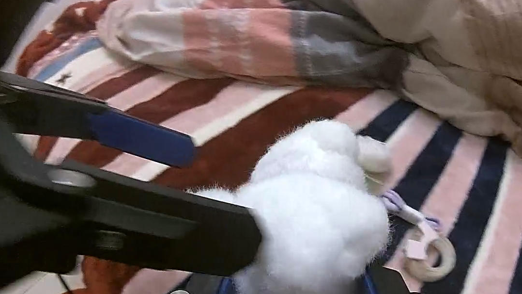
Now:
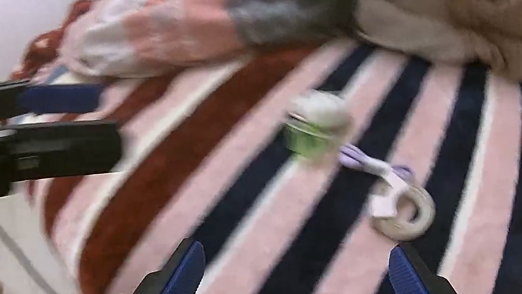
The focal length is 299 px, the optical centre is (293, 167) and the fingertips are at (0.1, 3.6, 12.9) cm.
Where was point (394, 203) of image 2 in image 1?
[425, 249]
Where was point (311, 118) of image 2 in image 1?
[362, 161]
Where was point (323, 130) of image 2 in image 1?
[369, 174]
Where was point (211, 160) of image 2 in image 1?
[252, 175]
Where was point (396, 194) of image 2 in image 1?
[427, 242]
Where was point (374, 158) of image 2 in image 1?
[411, 208]
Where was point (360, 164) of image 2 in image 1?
[400, 210]
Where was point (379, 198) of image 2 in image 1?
[413, 243]
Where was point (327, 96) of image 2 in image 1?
[376, 143]
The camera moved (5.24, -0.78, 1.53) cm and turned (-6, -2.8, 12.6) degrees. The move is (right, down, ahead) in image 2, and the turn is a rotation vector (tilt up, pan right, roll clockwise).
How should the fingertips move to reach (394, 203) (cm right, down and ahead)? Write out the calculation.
Match in image 1: (425, 249)
Lens distortion: too large to triangulate
Depth by eye: about 19.0 cm
Right of the camera: about 6.7 cm
Down from the camera: about 2.4 cm
From the fingertips = (right, down, depth) - fingertips = (6.7, 2.4, 19.0) - (0.1, 3.6, 12.9) = (6.6, -1.2, 6.1) cm
Would closing now pinch that exact spot? no
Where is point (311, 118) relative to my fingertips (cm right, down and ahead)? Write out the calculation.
Match in image 1: (362, 161)
Lens distortion: small
Without the rotation = (362, 161) rotated by (6, 2.8, -12.6) degrees = (372, 113)
Shift in x = 372 - 311 = 61 px
Pixels from centre = 372 - 293 = 79 px
Depth = (focal length * move right - pixels from centre * move ahead) / shift = (299 * 5.24 - 79 * 1.53) / 61 = (1566.76 - 120.87) / 61 = 1445.89 / 61 = 23.7 cm
Right of the camera = (x - centre x) * depth / focal length = (311 - 293) * 23.7 / 299 = 1.4 cm
Down from the camera = (y - centre y) * depth / focal length = (118 - 167) * 23.7 / 299 = -3.9 cm
From the fingertips = (right, down, depth) - fingertips = (1.4, -3.9, 23.7) - (0.1, 3.6, 12.9) = (1.3, -7.5, 10.8) cm
Would closing now pinch that exact spot? no
